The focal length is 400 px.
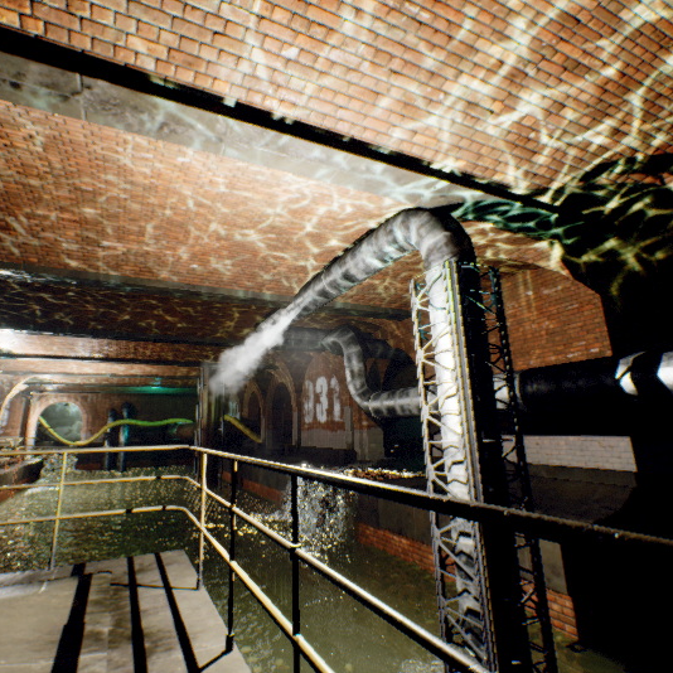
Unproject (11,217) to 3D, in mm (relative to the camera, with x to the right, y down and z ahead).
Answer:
(-4936, -1811, 5738)

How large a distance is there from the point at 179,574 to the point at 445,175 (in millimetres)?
5432

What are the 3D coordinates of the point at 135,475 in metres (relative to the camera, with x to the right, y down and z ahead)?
(-15.63, 10.73, 30.59)

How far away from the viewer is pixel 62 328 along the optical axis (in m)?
11.0

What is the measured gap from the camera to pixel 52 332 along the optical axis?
10.9m

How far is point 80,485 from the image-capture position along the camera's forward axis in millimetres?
28742

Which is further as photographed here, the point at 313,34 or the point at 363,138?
the point at 363,138

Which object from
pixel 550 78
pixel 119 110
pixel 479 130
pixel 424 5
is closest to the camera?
pixel 424 5

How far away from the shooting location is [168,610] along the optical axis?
3.51 meters

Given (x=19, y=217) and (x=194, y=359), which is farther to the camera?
(x=194, y=359)

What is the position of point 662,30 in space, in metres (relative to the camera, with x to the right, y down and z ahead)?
(2.80, -2.65, 3.59)

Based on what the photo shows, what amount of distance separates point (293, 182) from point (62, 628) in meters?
4.86

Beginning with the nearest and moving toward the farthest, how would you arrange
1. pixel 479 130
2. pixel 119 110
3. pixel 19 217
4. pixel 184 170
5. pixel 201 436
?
pixel 119 110 → pixel 479 130 → pixel 184 170 → pixel 19 217 → pixel 201 436

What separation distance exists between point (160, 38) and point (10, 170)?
3296mm

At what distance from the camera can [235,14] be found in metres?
2.97

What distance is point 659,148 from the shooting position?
506 centimetres

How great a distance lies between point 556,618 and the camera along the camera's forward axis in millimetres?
5826

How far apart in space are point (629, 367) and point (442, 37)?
13.1ft

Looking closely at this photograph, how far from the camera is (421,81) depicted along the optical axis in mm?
3739

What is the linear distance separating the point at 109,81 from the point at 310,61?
66.5 inches

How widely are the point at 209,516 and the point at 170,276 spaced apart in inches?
584

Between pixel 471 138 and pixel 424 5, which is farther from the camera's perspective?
pixel 471 138

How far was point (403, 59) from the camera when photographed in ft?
11.6
